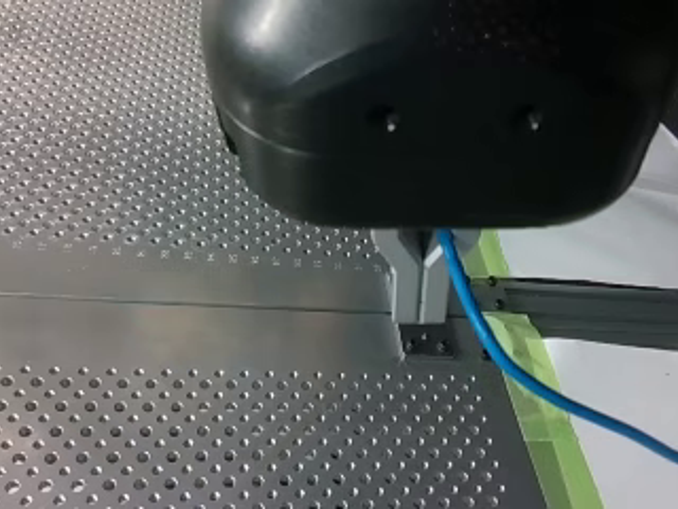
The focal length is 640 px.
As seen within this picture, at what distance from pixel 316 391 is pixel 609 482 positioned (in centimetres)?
25.6

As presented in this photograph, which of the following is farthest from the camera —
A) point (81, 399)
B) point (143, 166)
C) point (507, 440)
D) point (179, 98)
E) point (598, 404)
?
point (179, 98)

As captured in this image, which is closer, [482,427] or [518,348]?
[482,427]

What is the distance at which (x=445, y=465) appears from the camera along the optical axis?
50.2cm

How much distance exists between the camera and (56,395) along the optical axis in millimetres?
479

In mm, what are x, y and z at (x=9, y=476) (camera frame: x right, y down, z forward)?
(-218, 147, 435)

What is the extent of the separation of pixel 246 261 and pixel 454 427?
0.786 ft

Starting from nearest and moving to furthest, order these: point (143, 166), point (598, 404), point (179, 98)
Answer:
point (598, 404) → point (143, 166) → point (179, 98)

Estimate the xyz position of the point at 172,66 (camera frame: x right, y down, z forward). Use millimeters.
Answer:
(-197, -223, 786)

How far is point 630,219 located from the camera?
0.78 m

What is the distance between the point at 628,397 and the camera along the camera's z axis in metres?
0.59

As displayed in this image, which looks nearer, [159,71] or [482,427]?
[482,427]

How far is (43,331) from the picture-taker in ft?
1.68

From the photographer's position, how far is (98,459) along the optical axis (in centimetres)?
45.3

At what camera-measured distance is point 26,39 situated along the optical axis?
763 millimetres

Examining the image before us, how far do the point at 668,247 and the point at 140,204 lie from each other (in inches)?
23.53

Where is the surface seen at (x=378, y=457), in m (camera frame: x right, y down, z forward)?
(0.030, 0.158, 0.496)

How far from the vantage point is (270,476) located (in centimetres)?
46.9

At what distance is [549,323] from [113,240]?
1.389ft

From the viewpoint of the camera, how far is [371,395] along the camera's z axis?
532 mm

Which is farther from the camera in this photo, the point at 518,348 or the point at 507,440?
the point at 518,348

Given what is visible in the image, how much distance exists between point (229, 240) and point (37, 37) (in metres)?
0.37

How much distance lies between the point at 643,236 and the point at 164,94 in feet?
1.92
